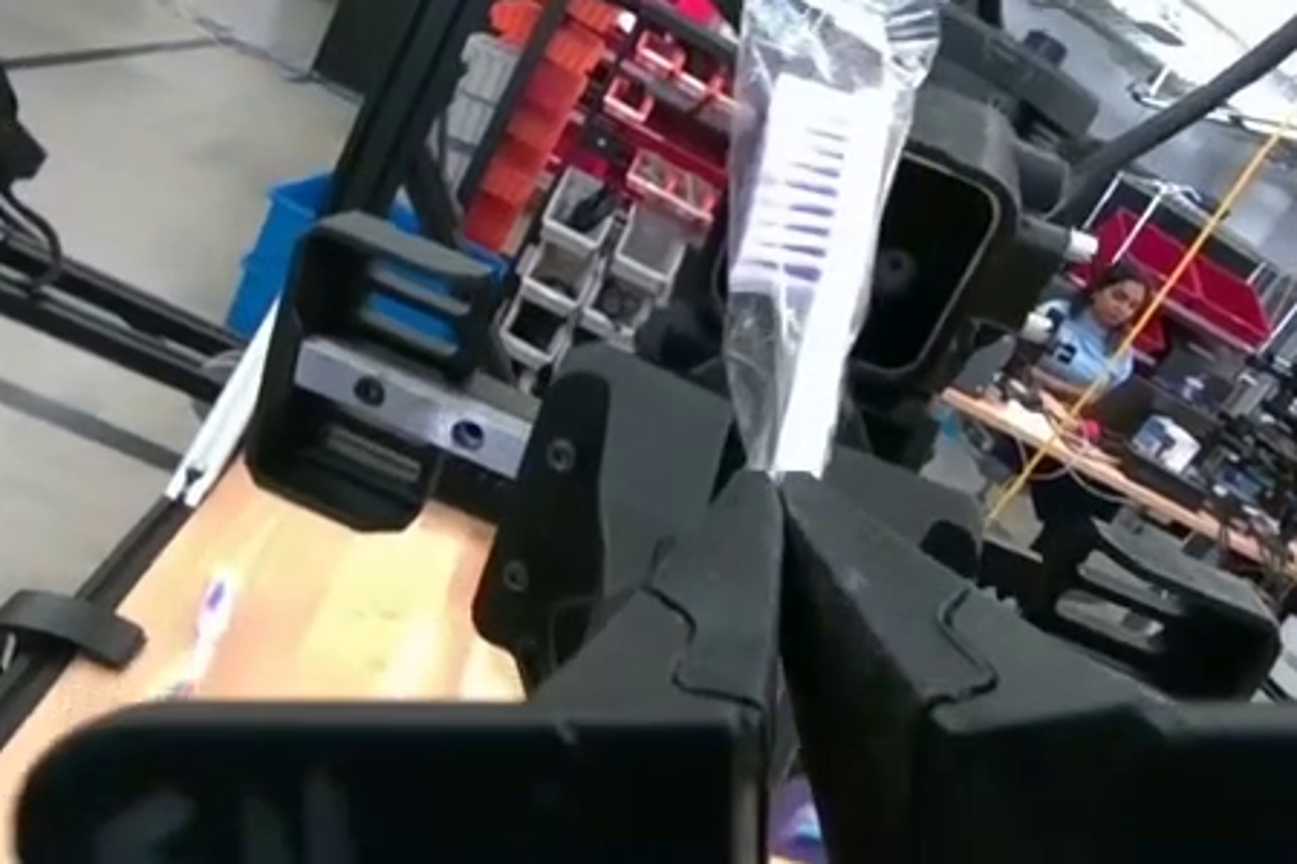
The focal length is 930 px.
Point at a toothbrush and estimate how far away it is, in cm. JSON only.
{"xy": [824, 174], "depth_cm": 12.4}
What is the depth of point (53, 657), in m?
0.43
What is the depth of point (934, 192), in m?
0.17
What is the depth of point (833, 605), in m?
0.08
